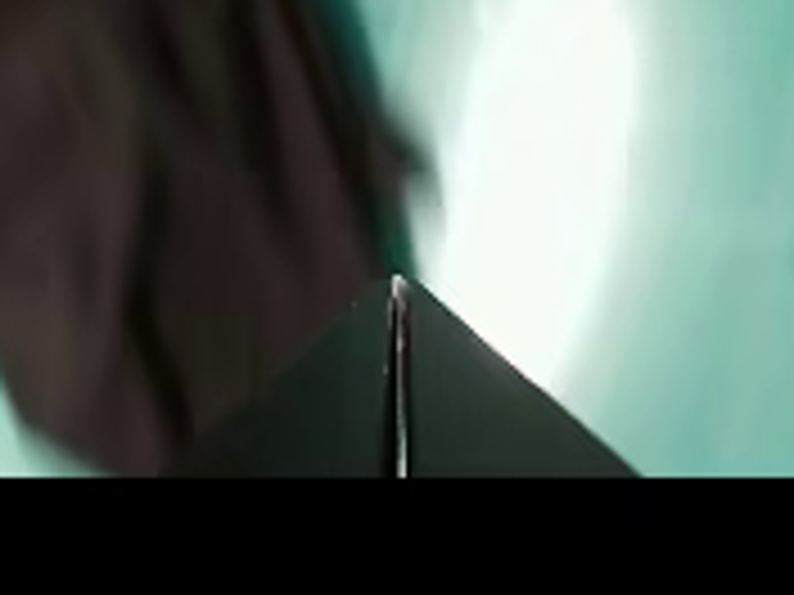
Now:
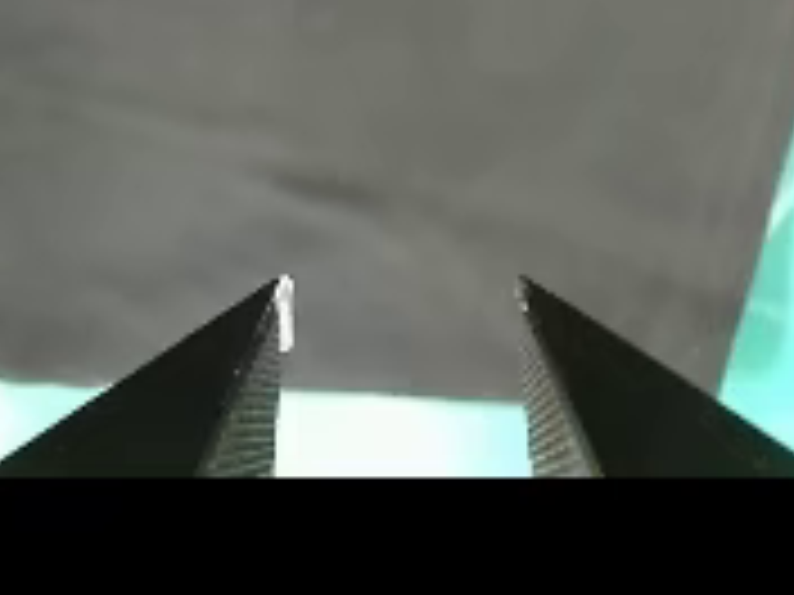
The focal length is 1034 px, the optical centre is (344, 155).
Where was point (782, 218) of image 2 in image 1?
out of view
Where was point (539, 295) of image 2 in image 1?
on the gripper
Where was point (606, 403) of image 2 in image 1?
on the gripper
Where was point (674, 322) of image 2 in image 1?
out of view
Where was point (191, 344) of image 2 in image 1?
on the gripper
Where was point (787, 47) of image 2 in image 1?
out of view
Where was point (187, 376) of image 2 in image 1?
on the gripper
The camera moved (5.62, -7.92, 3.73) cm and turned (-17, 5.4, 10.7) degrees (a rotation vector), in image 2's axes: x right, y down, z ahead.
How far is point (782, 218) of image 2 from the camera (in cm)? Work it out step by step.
Match in image 1: out of view, so can't triangulate
Depth ≈ 27.7 cm
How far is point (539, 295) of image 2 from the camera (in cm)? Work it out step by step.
Match in image 1: it moves with the camera, so can't triangulate
Depth ≈ 15.9 cm
